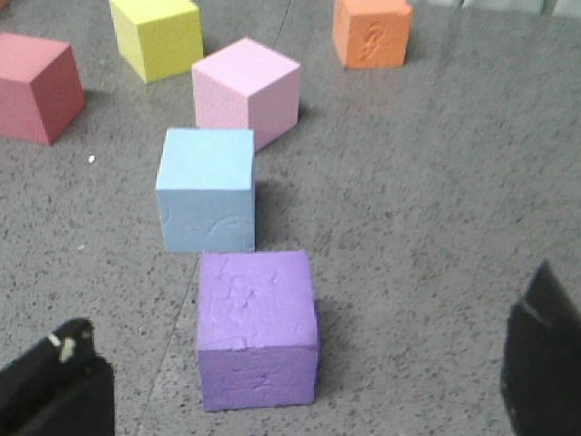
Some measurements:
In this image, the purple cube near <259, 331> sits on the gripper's left.
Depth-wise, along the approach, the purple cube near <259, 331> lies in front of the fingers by 5.8 in.
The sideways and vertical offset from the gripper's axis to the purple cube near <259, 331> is 0.8 in left and 3.6 in down.
